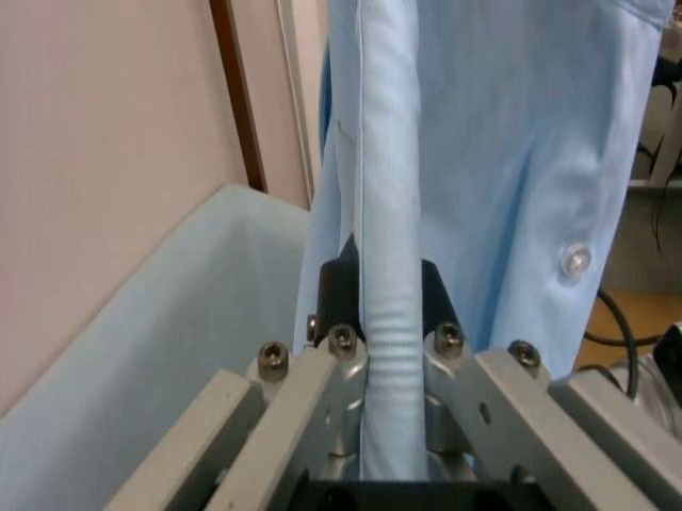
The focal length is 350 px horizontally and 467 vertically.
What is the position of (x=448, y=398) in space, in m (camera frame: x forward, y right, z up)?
(0.094, 0.030, -0.029)

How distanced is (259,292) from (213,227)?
160 mm

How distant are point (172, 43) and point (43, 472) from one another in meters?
0.603

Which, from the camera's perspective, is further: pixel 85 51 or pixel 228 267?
pixel 228 267

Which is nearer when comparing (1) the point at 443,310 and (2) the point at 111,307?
(1) the point at 443,310

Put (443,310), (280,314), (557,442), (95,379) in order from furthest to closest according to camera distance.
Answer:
(280,314), (95,379), (443,310), (557,442)

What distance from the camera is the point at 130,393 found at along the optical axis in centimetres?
49.9

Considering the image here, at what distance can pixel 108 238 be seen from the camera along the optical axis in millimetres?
585

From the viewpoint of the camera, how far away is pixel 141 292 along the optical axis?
1.922 feet

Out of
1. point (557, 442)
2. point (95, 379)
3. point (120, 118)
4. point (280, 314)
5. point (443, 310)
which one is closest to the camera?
point (557, 442)

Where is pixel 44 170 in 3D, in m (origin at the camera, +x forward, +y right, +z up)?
(0.492, -0.422, 0.093)

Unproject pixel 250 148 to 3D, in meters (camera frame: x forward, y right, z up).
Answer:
(0.846, -0.214, 0.200)

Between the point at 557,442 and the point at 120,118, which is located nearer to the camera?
the point at 557,442

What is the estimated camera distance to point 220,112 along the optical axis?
85.6 cm

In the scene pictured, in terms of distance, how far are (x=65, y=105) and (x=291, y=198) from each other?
0.805 meters

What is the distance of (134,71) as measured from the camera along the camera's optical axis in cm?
62.9

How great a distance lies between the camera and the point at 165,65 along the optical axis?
69.5 cm

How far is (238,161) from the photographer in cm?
92.6

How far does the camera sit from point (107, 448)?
46.0 cm

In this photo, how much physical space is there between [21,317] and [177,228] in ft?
0.945

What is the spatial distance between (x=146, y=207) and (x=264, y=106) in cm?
53.0

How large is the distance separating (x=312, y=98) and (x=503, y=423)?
47.19 inches

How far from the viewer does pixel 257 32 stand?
1.036m
